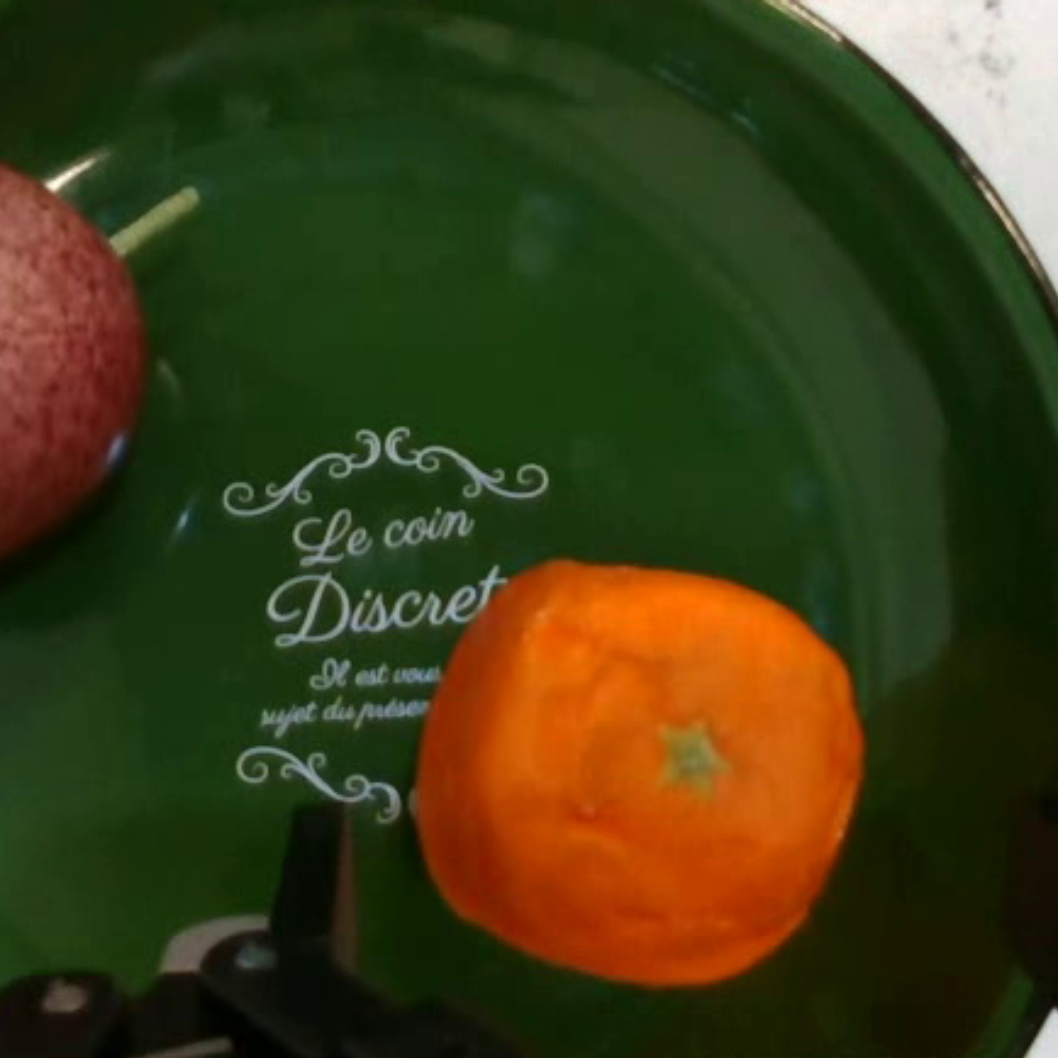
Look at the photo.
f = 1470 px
> Find the distance between the plate at (717, 320) and the mandarin at (644, 769). (Unit: cm) Leave out the unit.
9.1
> How wide is the mandarin at (644, 769) from the gripper's point of view, in cm? Leave out the unit.
6.3
> distance from camera to the mandarin at (644, 769), in cm? Leave out the unit.
19.3
